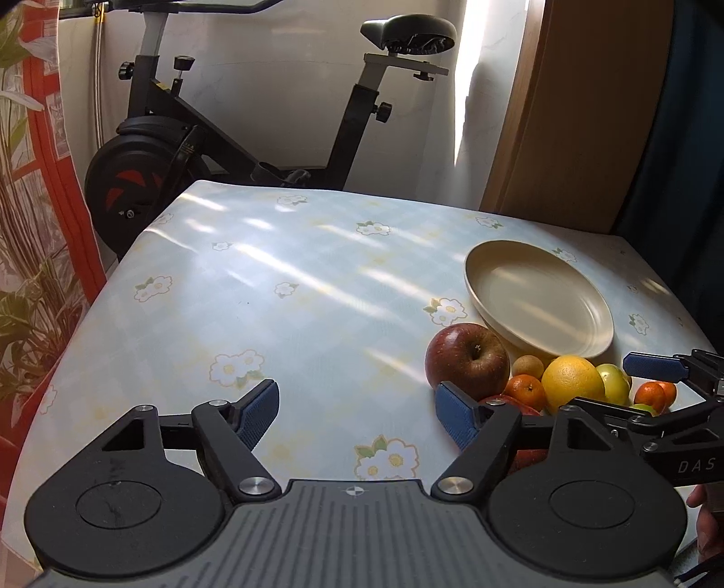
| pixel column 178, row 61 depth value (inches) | 23 |
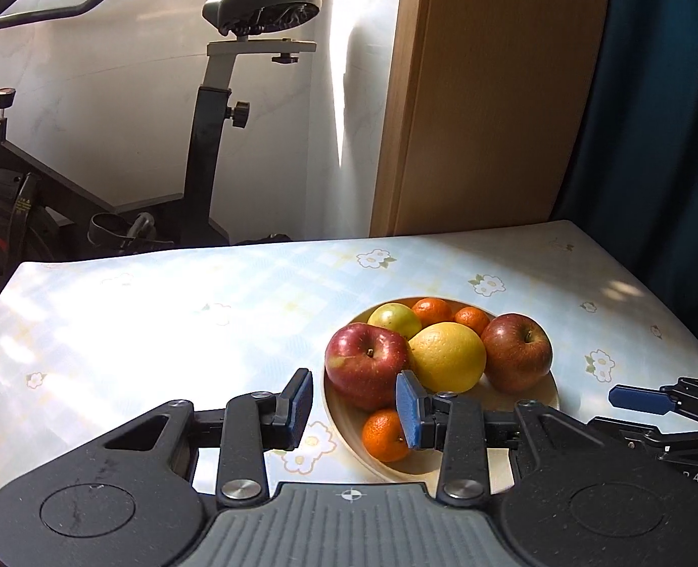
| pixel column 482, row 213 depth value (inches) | 22 |
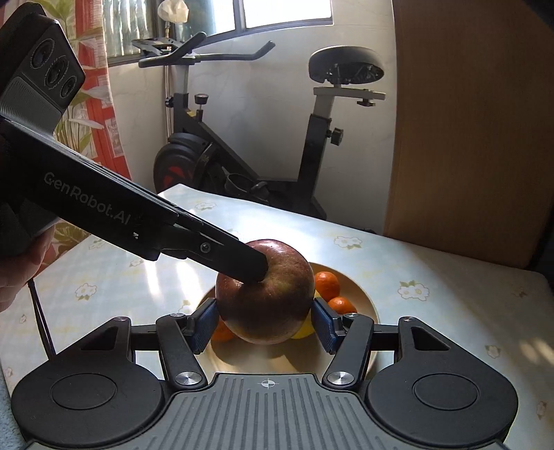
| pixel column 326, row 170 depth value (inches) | 42 |
